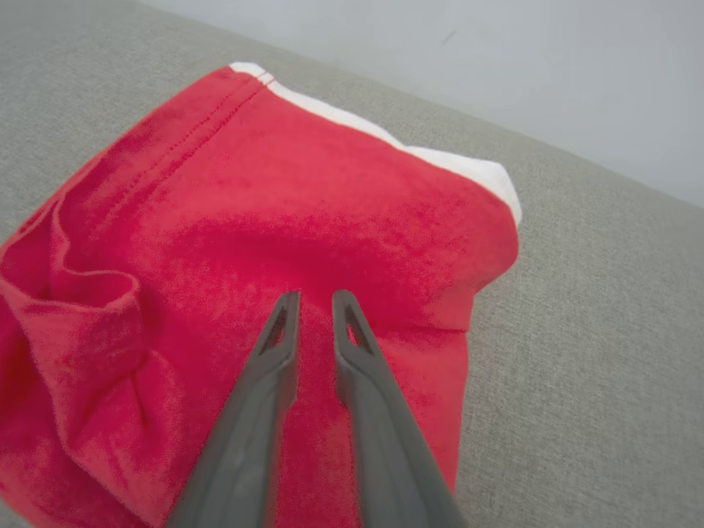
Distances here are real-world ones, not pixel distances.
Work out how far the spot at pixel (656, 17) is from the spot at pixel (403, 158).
38.7 centimetres
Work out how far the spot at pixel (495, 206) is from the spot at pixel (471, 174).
1.5 centimetres
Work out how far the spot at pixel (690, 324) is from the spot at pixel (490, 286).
12.4 centimetres
